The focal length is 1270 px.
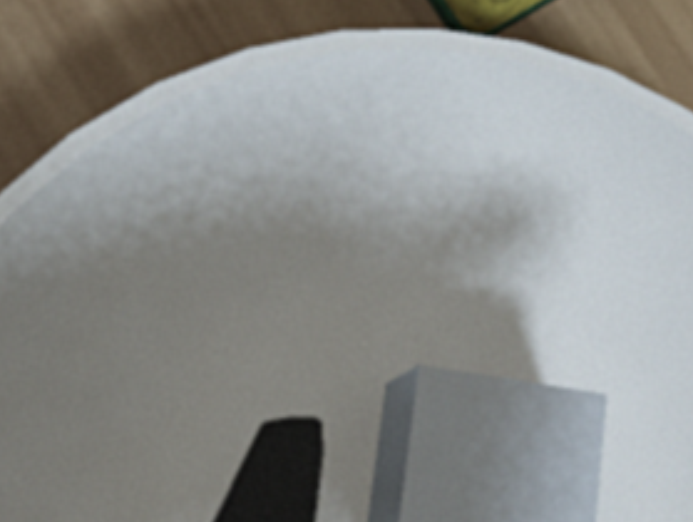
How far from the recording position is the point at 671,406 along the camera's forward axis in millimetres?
206

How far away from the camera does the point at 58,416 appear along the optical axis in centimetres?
18.8

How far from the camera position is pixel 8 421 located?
0.18m

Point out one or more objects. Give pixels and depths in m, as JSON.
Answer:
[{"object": "cube", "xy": [488, 478], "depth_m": 0.176}, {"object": "bowl", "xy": [311, 297], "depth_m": 0.204}]

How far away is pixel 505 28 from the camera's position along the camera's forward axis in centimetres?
22.2

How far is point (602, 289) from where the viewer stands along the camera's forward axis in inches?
8.09
